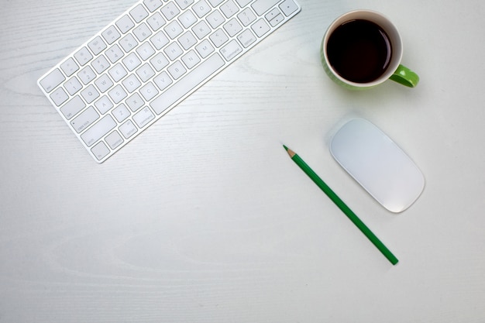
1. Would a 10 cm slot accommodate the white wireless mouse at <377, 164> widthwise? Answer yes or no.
yes
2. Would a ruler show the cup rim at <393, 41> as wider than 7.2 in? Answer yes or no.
no
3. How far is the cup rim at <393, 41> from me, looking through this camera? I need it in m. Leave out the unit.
0.583
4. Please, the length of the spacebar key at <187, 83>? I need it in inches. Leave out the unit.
3.6
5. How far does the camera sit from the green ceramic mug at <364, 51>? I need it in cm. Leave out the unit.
59.6
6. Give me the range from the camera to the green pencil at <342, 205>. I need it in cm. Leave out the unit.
60.9
